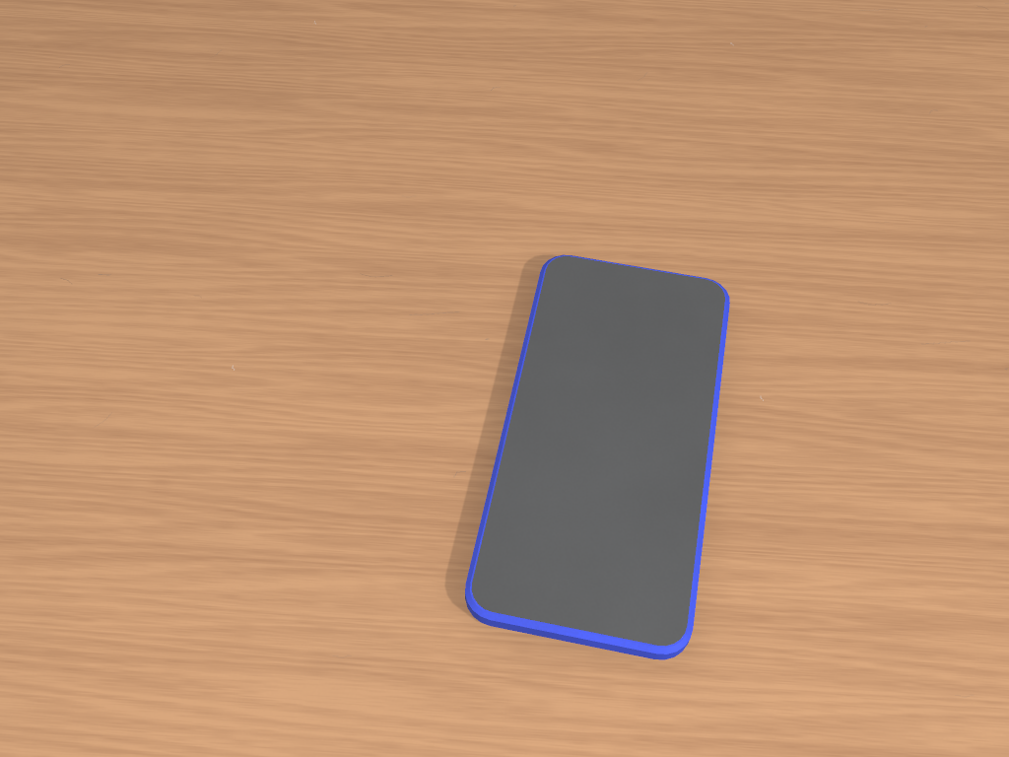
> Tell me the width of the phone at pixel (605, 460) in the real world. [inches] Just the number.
2.7
